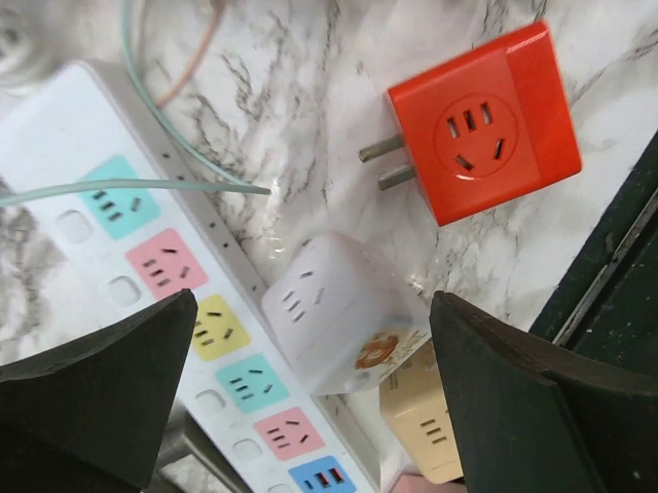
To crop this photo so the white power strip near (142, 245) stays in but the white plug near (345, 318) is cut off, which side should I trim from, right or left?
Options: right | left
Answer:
right
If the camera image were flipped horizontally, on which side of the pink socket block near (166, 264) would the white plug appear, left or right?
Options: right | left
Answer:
left
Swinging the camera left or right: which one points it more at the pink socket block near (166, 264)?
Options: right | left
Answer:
left
